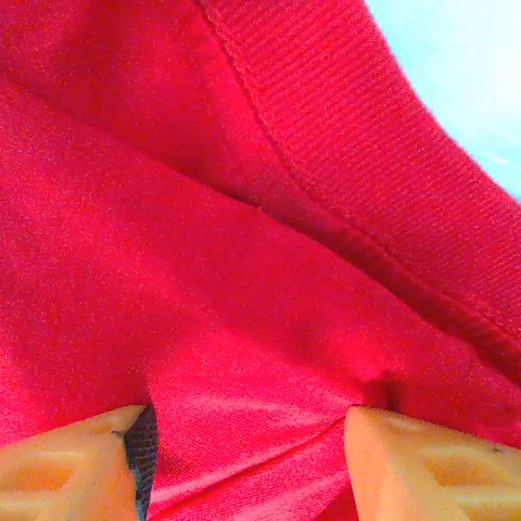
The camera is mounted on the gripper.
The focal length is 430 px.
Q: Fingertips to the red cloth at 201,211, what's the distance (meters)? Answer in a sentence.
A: The red cloth at 201,211 sits 0.048 meters from the gripper's fingertips.
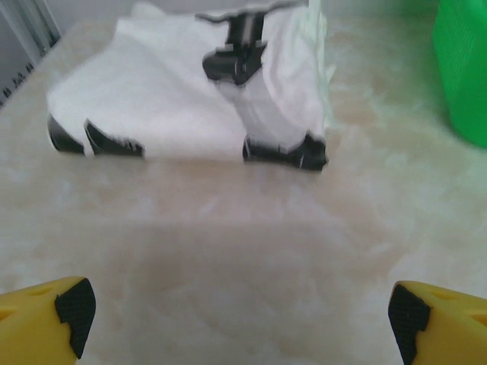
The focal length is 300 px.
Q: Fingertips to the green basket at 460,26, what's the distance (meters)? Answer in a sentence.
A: The green basket at 460,26 sits 0.274 meters from the gripper's fingertips.
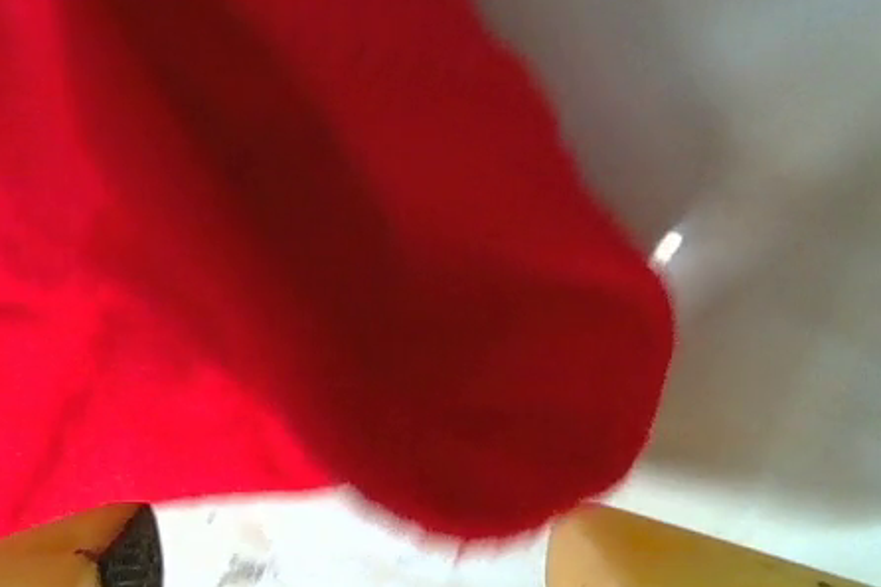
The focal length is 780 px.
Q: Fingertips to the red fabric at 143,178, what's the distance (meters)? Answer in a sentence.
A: The red fabric at 143,178 sits 0.050 meters from the gripper's fingertips.
